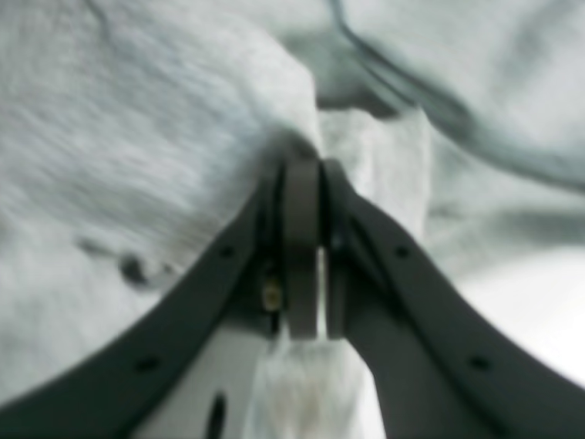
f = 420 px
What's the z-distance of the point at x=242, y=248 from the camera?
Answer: Approximately 8.8 centimetres.
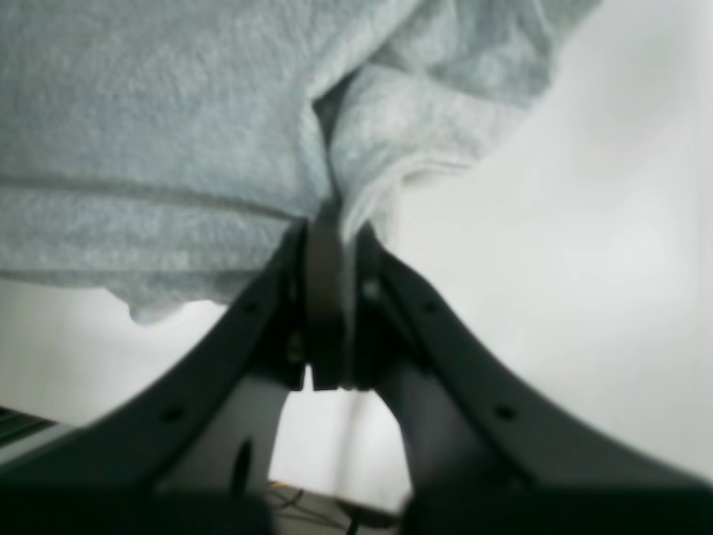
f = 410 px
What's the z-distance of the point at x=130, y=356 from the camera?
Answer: Approximately 22.8 centimetres.
